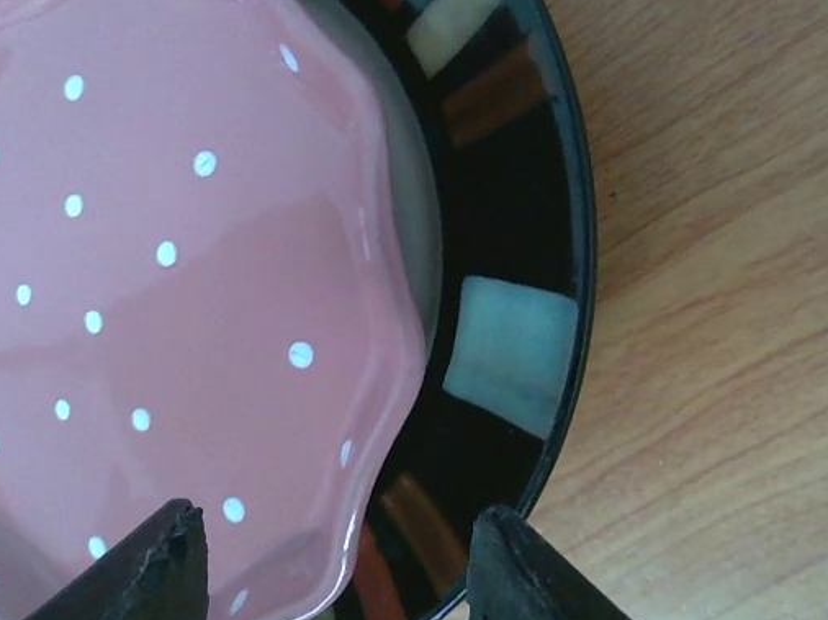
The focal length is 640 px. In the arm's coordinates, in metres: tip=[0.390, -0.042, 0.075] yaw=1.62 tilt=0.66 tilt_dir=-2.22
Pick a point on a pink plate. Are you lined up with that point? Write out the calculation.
Pink plate: pixel (123, 288)
Going straight down, the gripper lands at: (452, 451)
Offset right in the image ≈ -0.089 m
Offset up in the image ≈ 0.032 m
Image right, in the arm's axes = (cos(yaw), sin(yaw)) = (cos(1.62), sin(1.62)) = (-0.049, 0.999)
Image up, in the arm's axes = (-sin(yaw), cos(yaw)) = (-0.999, -0.049)
Move = offset right × image right + offset up × image up = -0.089 × (-0.049, 0.999) + 0.032 × (-0.999, -0.049) = (-0.028, -0.090) m
Goal = tip + move = (0.390, -0.042) + (-0.028, -0.090) = (0.362, -0.132) m
Distance to move = √((-0.028)² + (-0.090)²) = 0.094 m
Lined up (within 0.02 m)? 0.094 ≥ 0.02, so no
